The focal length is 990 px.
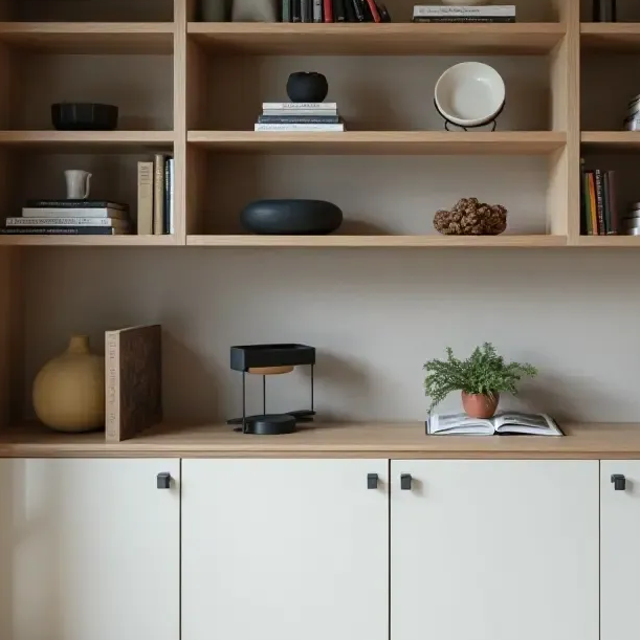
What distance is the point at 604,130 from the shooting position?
3125mm

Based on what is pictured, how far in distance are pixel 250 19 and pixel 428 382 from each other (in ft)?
4.08

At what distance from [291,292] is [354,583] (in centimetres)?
94

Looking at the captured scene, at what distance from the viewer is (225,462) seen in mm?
2882

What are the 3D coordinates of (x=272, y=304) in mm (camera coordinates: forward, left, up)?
(3257, 153, 53)

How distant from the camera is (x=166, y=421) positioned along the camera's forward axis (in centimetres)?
328

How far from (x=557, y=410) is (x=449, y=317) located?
0.46 meters

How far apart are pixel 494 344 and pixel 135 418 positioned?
1157 millimetres

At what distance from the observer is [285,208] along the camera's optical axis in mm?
2937

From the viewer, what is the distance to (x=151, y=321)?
3.30 metres

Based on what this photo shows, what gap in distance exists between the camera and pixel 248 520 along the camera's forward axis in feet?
9.47

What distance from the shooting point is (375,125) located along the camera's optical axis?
3.20m

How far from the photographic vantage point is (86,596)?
2.94 m

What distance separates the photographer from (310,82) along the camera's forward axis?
9.62 ft

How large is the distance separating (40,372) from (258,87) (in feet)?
3.72

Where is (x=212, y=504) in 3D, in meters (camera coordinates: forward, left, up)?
(2.89, 0.31, -0.53)

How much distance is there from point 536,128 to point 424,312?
0.70 m

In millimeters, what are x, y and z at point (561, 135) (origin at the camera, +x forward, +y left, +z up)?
(2838, -709, 540)
